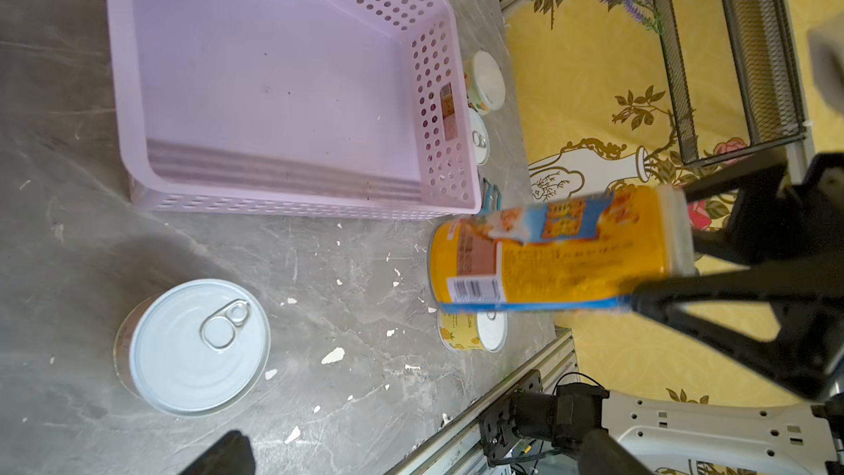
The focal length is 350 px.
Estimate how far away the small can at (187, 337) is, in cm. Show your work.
Physical size: about 7.3 cm
Endpoints: (168, 290), (218, 410)
Apparent size = sqrt((218 - 168)^2 + (410 - 290)^2) = 130 px
Distance from the camera = focal length * physical size / apparent size = 350 * 7.3 / 130 = 19.7 cm
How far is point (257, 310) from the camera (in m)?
0.234
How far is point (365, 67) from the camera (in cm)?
42.1
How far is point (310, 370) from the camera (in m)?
0.319
